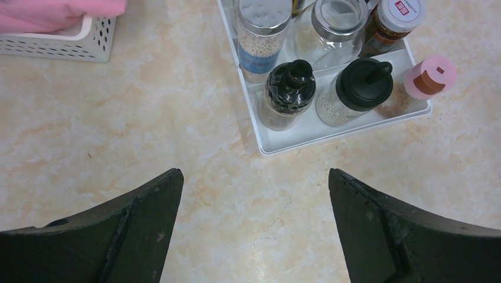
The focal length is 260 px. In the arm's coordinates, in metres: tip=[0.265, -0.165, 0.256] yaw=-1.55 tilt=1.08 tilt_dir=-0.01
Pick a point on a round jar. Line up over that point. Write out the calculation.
Round jar: pixel (263, 14)
Going straight down, the gripper lands at: (244, 187)
Gap right in the picture ≈ 0.013 m
Gap up in the picture ≈ 0.172 m
Picture right, in the arm's axes = (cos(yaw), sin(yaw)) = (cos(-1.55), sin(-1.55)) = (0.021, -1.000)
Picture up, in the arm's axes = (-sin(yaw), cos(yaw)) = (1.000, 0.021)
Move = gap right * picture right + gap up * picture up = 0.013 * (0.021, -1.000) + 0.172 * (1.000, 0.021) = (0.172, -0.009) m
Goal = tip + move = (0.265, -0.165) + (0.172, -0.009) = (0.437, -0.174) m
Distance to move = sqrt(0.172^2 + (-0.009)^2) = 0.172 m
Lined up to begin with (within 0.02 m)? 0.172 >= 0.02, so no
